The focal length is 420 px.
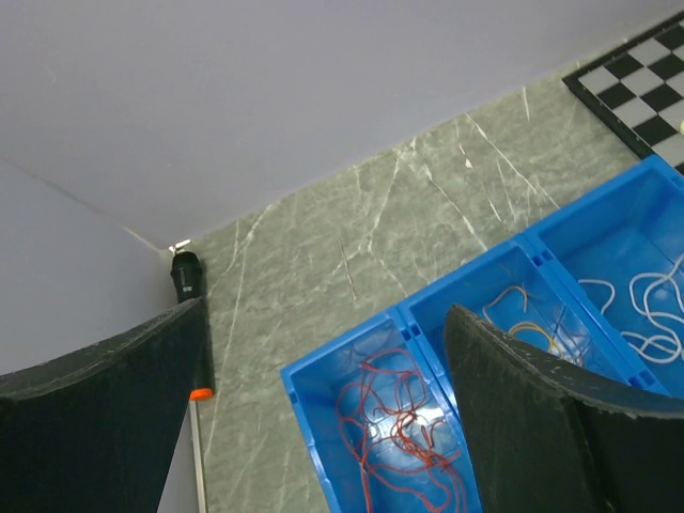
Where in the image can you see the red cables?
(401, 421)

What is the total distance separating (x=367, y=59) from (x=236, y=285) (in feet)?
1.283

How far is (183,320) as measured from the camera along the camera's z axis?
12.6 cm

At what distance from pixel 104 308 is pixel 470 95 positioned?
622 mm

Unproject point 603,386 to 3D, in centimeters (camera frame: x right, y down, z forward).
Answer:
(4.9, 2.4, 7.7)

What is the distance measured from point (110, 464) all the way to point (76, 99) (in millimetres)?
539

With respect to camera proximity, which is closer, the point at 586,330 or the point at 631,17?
the point at 586,330

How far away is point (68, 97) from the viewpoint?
0.490 meters

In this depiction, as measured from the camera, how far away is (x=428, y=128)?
0.664 meters

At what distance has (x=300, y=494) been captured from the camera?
1.718 feet

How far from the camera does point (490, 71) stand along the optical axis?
1.965ft

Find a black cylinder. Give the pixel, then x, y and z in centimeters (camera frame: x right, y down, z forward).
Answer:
[187, 278], at (-24.6, 3.1, 67.3)

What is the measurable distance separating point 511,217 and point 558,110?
0.181 m

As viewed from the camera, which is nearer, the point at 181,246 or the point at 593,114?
the point at 593,114

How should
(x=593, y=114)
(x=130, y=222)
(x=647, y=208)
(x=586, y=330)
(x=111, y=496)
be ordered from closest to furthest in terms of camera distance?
(x=111, y=496) < (x=586, y=330) < (x=647, y=208) < (x=593, y=114) < (x=130, y=222)

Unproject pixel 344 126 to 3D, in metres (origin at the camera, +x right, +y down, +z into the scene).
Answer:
(0.006, -0.198, 0.625)

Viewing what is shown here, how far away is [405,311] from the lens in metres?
0.449

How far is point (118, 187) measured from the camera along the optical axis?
24.63 inches

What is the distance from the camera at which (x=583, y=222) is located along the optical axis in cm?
45.4
